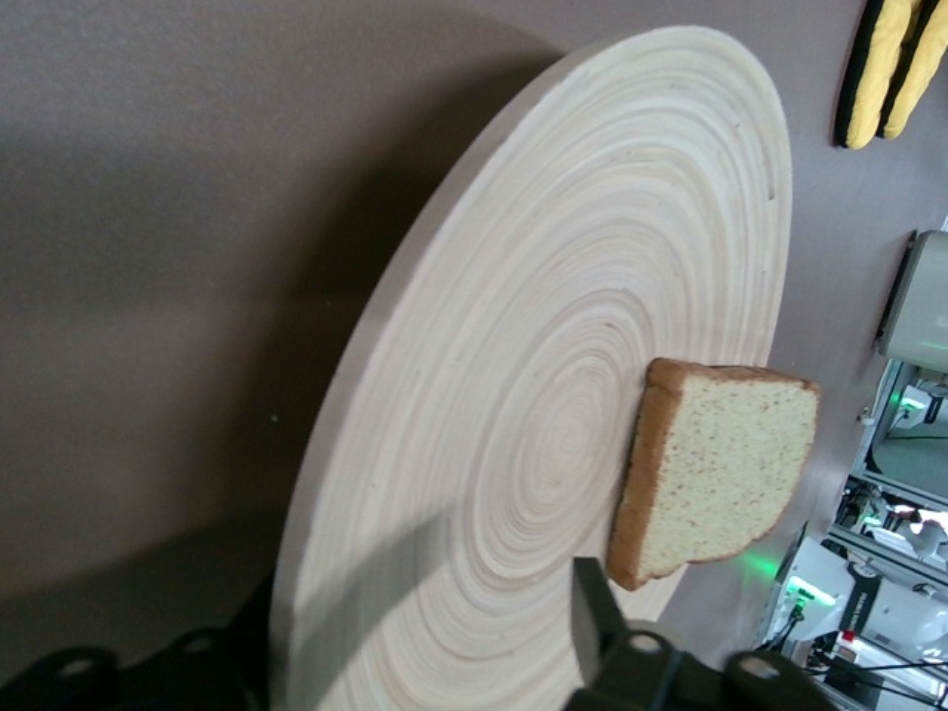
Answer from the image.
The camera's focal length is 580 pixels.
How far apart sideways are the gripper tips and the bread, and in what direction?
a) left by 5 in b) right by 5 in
b
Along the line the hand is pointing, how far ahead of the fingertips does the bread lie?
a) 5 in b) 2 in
a
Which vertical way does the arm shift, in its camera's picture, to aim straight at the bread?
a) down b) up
b
